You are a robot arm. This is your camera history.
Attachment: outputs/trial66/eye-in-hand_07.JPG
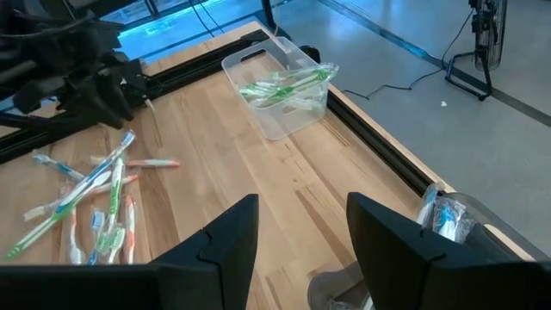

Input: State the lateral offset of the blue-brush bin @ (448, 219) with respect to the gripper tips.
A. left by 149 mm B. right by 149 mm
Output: B.
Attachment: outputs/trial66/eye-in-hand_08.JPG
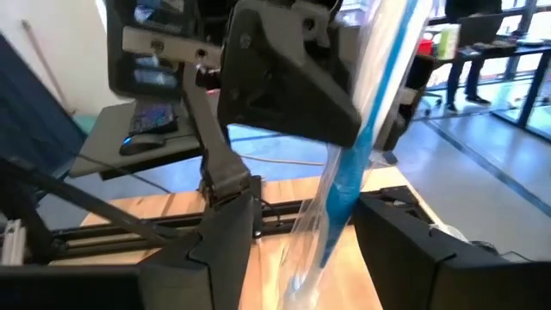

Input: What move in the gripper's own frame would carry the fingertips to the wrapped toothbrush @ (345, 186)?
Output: Right by 12 mm, up by 12 mm, back by 11 mm.
